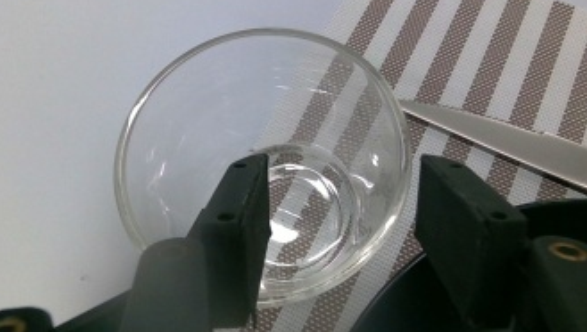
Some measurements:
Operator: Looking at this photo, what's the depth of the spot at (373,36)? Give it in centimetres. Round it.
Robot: around 21 centimetres
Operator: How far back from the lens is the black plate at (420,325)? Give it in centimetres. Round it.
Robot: around 14 centimetres
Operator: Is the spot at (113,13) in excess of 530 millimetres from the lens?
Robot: nope
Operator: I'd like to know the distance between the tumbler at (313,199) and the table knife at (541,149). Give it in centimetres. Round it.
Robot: around 11 centimetres
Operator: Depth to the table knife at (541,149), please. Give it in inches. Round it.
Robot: around 7 inches
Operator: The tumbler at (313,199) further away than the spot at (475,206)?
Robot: yep
